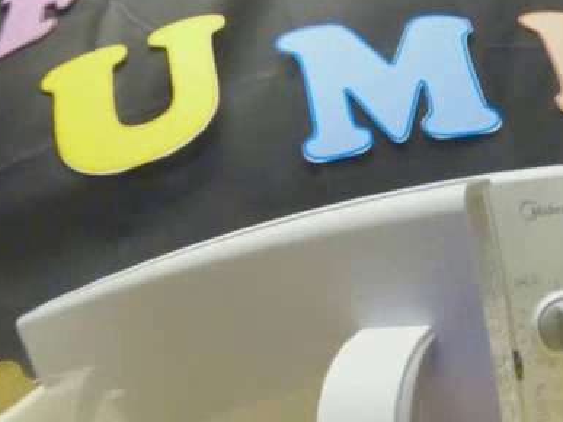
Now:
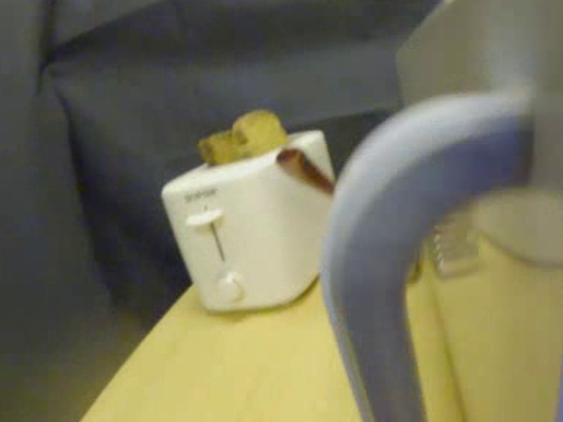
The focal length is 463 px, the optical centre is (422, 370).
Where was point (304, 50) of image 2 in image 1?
[63, 256]
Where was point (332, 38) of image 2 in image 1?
[84, 239]
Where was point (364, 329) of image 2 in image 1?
moved
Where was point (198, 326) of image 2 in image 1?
out of view
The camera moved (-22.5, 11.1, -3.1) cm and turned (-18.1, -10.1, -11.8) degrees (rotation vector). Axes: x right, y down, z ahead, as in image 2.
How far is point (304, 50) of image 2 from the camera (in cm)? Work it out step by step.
Same point in image 1: (63, 256)
Lens distortion: too large to triangulate
Depth: about 58.6 cm
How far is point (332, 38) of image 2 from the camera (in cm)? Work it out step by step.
Same point in image 1: (84, 239)
Lens distortion: too large to triangulate
Depth: about 57.8 cm
